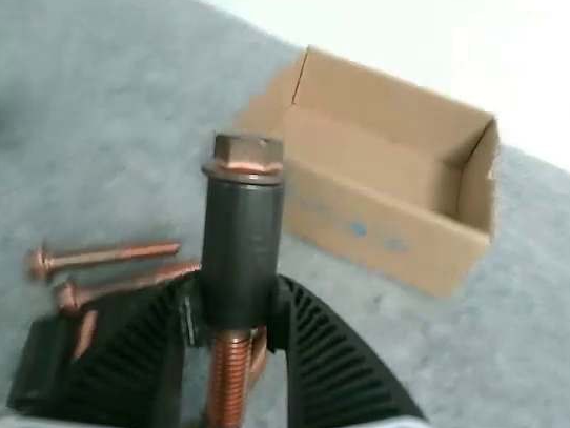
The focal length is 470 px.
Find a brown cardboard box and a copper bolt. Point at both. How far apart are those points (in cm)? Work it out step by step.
Brown cardboard box: at (375, 227), depth: about 24.9 cm
Copper bolt: at (247, 154), depth: about 10.2 cm
Difference across the image: about 6.8 cm
Depth difference = 24.9 - 10.2 = 14.7 cm
Total distance = sqrt(difference across the image^2 + depth difference^2) = sqrt(6.8^2 + 14.7^2) = 16.2 cm
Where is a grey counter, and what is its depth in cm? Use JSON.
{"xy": [39, 101], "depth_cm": 33.1}
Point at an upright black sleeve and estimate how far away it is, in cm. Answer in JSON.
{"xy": [242, 248], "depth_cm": 10.5}
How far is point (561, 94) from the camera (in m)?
0.384
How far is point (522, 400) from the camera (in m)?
0.232
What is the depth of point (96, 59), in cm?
38.6
